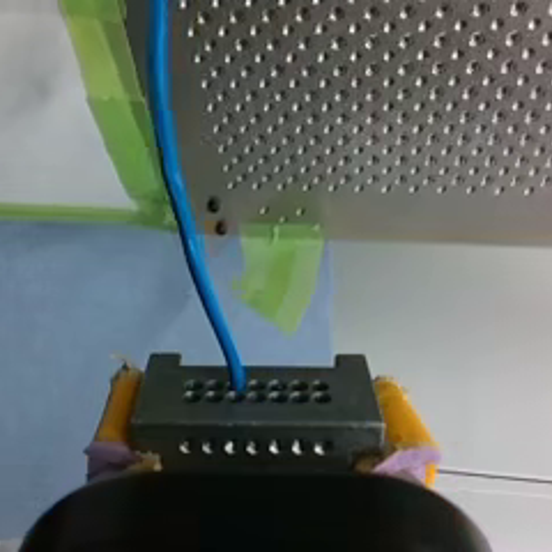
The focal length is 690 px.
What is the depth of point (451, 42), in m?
0.410
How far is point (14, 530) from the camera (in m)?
0.962
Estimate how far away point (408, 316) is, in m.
0.913
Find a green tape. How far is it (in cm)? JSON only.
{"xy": [281, 247], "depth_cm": 60.4}
